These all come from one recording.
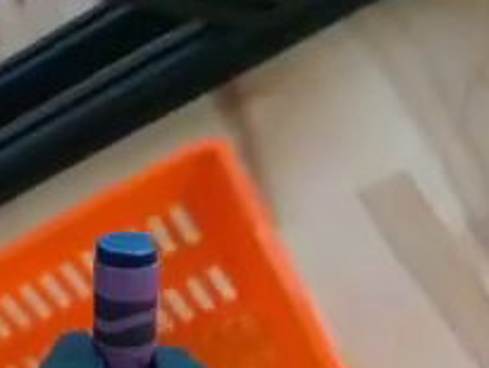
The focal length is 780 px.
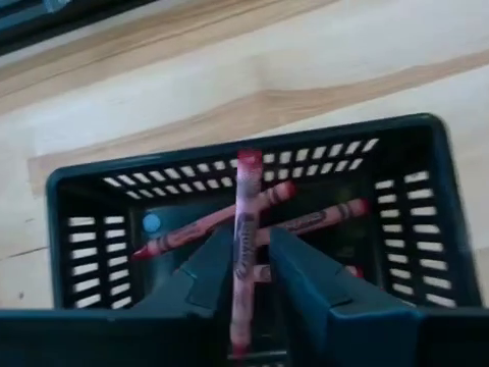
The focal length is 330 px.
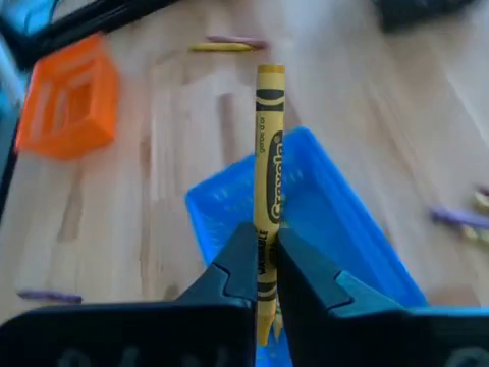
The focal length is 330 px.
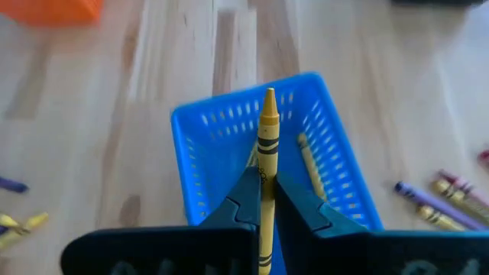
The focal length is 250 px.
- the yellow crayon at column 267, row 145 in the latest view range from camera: 9.3 centimetres.
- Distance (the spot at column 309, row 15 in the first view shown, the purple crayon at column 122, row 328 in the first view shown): 23.2 centimetres.
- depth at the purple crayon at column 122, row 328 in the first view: 9.5 centimetres.
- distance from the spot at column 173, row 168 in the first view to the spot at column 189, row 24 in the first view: 12.0 centimetres.
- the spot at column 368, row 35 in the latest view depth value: 25.7 centimetres.
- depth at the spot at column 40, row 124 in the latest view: 24.7 centimetres.
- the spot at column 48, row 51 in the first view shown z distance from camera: 34.3 centimetres.
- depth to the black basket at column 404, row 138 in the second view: 12.9 centimetres.
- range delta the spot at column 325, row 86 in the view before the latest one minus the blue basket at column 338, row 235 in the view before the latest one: 7.1 centimetres.
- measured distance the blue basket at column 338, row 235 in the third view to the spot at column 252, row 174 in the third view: 8.6 centimetres.
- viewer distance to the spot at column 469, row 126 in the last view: 22.1 centimetres.
